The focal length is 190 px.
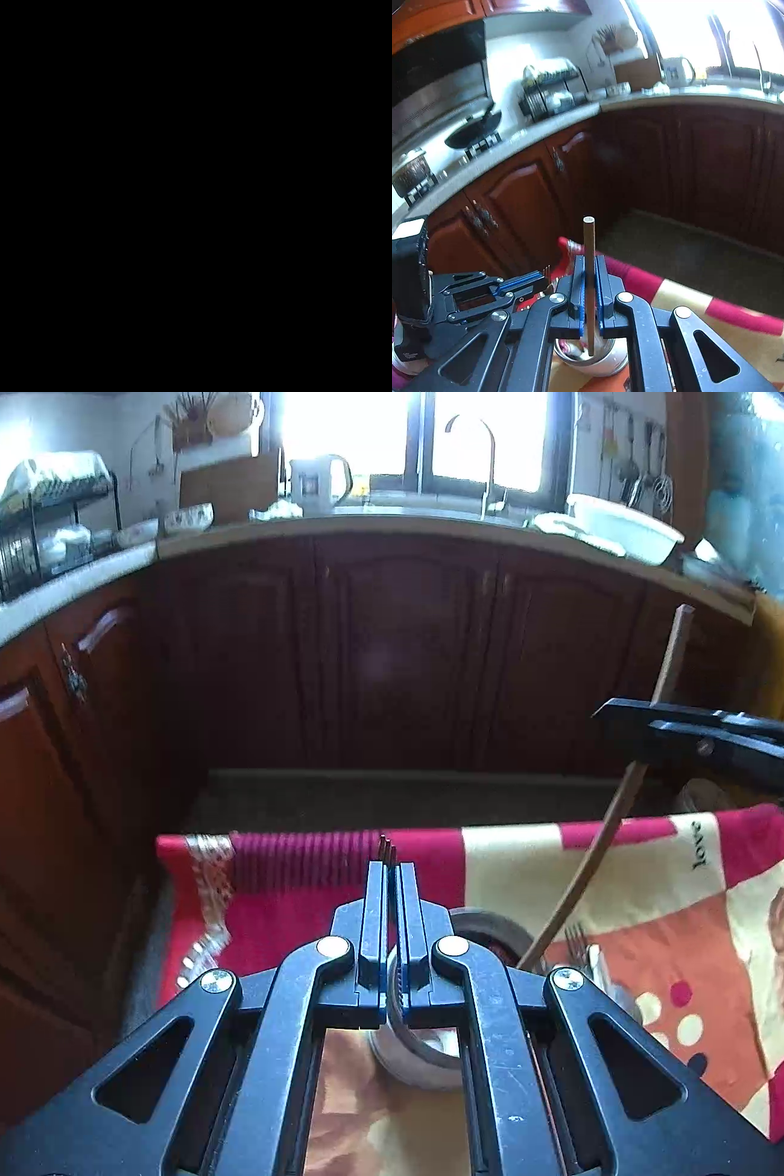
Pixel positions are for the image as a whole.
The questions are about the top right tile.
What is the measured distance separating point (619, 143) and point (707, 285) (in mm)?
873

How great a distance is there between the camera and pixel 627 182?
3.738 ft

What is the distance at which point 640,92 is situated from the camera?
0.978 metres

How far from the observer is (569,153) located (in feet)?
2.908

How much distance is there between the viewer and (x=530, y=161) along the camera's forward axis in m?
0.750

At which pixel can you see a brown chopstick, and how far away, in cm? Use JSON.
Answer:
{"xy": [589, 241], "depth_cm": 10.2}

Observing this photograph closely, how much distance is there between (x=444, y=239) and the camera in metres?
0.534

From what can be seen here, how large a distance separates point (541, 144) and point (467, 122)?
14.38 inches

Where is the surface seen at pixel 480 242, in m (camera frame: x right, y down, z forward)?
(-0.434, 0.178, 0.647)

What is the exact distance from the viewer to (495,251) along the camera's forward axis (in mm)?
699

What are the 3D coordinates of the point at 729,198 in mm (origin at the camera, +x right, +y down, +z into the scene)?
(670, -7, 696)

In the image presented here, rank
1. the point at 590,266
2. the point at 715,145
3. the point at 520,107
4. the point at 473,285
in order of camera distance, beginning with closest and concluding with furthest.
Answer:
the point at 590,266 < the point at 473,285 < the point at 715,145 < the point at 520,107

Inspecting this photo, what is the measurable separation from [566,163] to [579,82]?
0.877m

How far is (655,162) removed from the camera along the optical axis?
91.6cm

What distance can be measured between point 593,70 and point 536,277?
170.3 cm

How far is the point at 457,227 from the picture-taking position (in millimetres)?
570

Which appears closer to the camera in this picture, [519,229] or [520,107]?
[519,229]

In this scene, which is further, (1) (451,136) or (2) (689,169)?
(2) (689,169)
